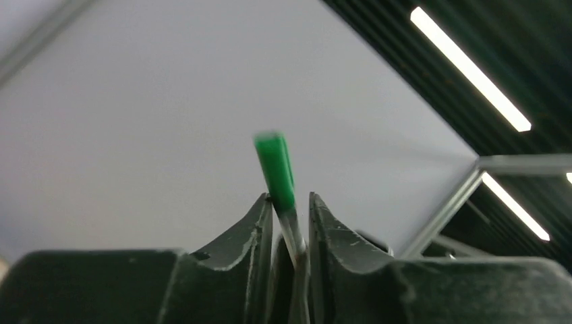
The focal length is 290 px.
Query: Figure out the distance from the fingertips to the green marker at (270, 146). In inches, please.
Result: 1.8
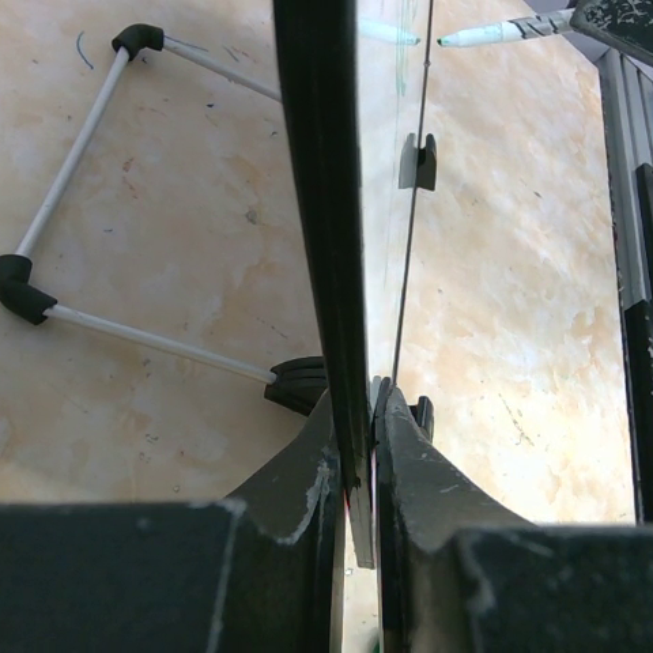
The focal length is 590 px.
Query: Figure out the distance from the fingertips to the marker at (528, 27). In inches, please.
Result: 8.8
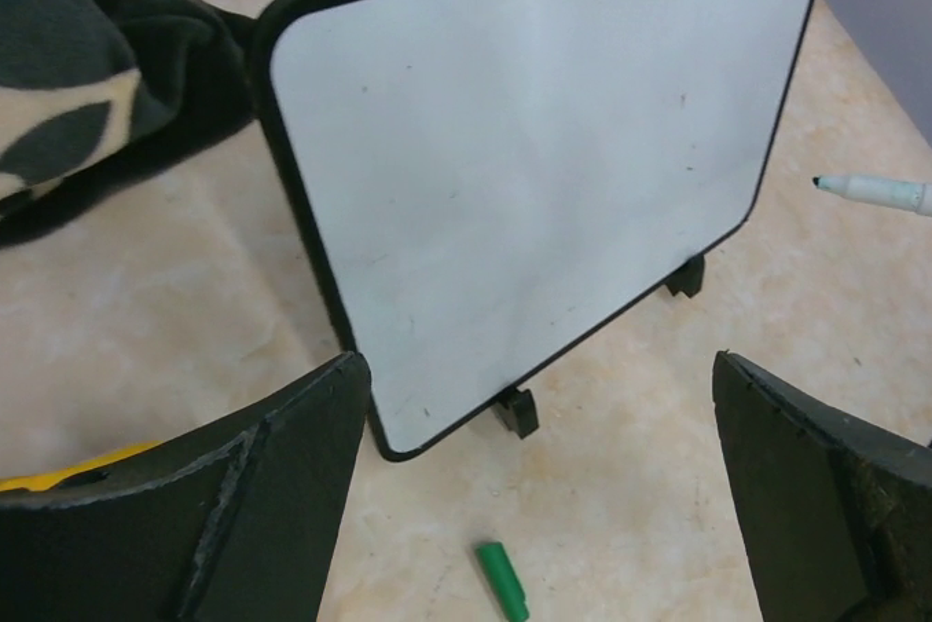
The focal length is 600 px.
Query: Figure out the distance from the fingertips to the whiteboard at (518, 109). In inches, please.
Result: 4.3
